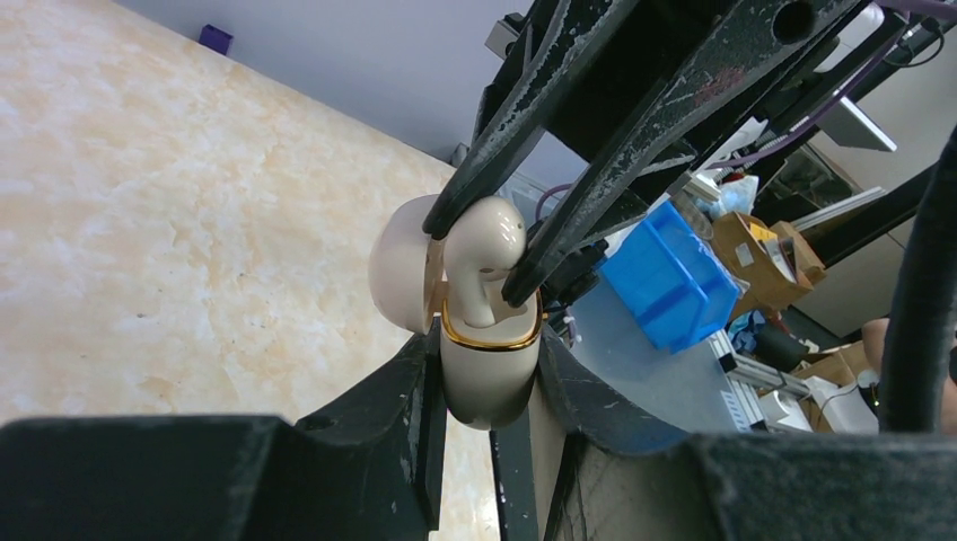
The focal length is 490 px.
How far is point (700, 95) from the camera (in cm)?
10.0
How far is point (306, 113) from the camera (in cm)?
60.6
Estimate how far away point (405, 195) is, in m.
0.62
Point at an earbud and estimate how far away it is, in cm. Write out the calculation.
Location: (486, 236)
Endpoints: (460, 306), (502, 198)
Apparent size = √((502 − 460)² + (306 − 198)²) = 116 px
True size ≈ 2.3 cm
Depth = focal length × true size / apparent size = 490 × 2.3 / 116 = 9.7 cm
